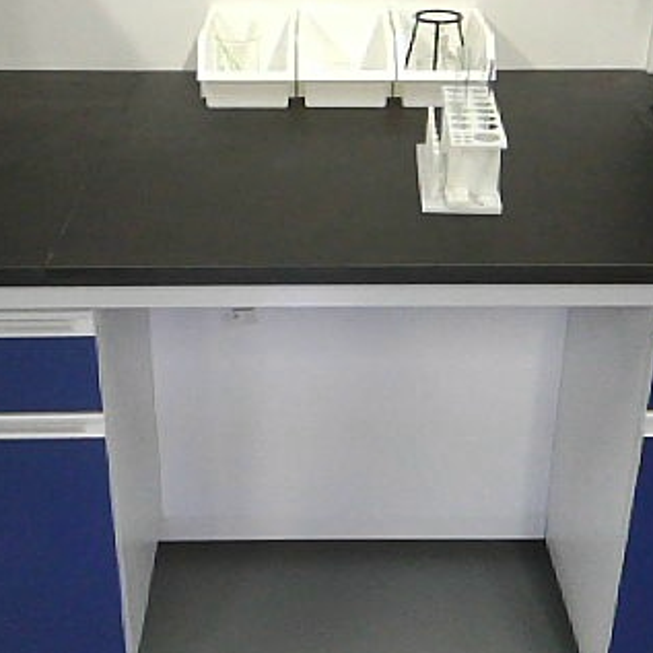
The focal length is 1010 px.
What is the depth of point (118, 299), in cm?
117.8
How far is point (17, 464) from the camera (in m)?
1.292
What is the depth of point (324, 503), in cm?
174.6
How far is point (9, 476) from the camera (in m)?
1.300
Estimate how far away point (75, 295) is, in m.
1.180
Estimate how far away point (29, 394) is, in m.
1.236
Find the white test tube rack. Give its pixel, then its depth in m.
(460, 161), 1.262 m
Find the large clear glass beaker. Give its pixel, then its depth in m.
(235, 52), 1.724 m
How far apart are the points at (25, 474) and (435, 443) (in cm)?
69.0
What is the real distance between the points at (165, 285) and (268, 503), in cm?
70.3
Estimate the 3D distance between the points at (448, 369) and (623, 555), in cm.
39.6
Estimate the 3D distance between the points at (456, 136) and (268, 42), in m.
0.591
